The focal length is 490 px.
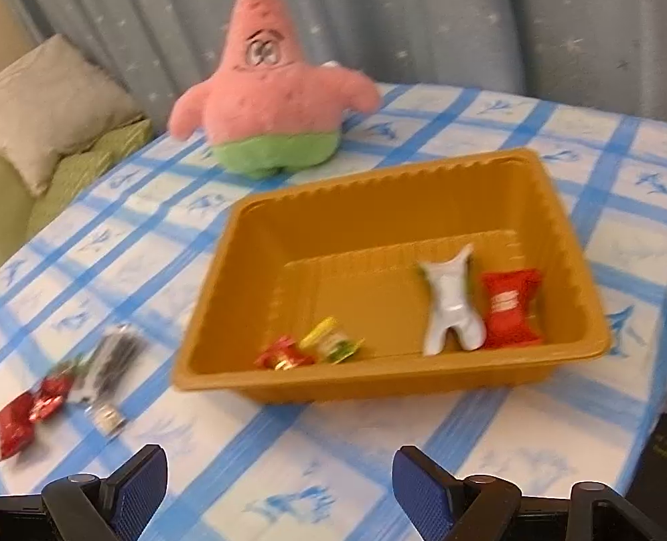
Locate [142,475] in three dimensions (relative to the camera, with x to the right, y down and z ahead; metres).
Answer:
(-0.043, 0.046, 0.102)

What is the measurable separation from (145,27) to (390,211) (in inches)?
43.47

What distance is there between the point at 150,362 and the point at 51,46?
55.20 inches

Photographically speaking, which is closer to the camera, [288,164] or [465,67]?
[288,164]

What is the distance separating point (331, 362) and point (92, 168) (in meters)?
1.010

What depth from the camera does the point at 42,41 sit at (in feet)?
4.454

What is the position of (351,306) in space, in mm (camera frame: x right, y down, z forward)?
(15, 29, 408)

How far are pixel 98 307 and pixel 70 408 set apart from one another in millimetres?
140

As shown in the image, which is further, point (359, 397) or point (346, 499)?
point (359, 397)

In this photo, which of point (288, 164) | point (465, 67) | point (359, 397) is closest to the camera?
point (359, 397)

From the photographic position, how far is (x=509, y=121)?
0.599m

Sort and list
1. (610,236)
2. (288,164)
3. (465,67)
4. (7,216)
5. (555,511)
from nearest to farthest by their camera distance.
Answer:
(555,511) → (610,236) → (288,164) → (465,67) → (7,216)

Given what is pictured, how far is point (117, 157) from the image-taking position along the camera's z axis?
117.2cm

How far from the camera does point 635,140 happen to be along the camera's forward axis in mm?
509

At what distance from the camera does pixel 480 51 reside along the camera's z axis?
64.1 cm

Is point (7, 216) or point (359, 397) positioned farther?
point (7, 216)

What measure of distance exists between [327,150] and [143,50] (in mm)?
947

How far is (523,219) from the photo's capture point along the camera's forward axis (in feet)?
1.306

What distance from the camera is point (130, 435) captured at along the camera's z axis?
0.361 meters

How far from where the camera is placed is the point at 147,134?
122.3cm

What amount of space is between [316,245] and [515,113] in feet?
1.167

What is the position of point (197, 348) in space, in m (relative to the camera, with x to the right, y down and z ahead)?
(-0.092, 0.053, 0.331)

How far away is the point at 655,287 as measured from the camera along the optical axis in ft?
1.115
